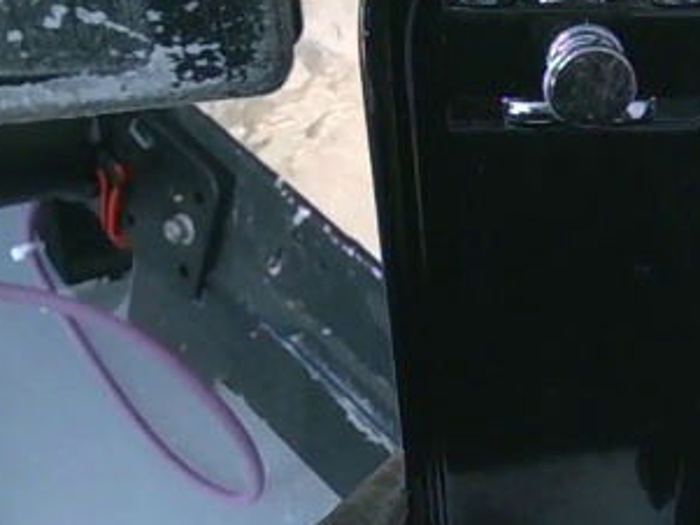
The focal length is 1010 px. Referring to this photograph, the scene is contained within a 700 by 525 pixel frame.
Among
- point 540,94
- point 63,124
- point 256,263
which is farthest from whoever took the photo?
point 63,124

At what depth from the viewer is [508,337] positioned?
0.315ft

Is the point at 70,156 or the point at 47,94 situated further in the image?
the point at 70,156

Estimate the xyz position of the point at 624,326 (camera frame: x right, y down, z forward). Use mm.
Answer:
(26, 6, 94)

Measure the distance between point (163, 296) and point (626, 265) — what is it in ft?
1.39

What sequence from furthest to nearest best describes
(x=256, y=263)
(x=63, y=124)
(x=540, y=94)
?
(x=63, y=124) > (x=256, y=263) > (x=540, y=94)

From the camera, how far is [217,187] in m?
0.45

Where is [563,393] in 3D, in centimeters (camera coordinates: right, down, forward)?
(2.1, 1.3, 9.8)

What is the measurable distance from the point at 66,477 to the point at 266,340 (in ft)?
0.79

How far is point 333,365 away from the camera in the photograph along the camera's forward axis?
0.43 meters

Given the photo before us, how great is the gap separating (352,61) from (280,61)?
28.3 cm

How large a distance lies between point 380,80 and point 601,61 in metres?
0.02

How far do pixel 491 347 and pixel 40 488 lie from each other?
617 millimetres

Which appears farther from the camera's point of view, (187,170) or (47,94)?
(187,170)

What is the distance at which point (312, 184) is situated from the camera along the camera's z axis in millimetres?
416

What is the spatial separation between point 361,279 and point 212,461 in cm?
15.8

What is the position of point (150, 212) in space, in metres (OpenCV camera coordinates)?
(-0.086, -0.021, 0.485)

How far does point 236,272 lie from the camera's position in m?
0.46

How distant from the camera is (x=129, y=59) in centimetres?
10.1

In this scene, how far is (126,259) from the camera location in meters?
0.52

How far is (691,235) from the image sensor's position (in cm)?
8.8

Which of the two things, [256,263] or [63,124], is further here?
[63,124]

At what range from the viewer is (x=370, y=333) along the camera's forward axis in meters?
0.41
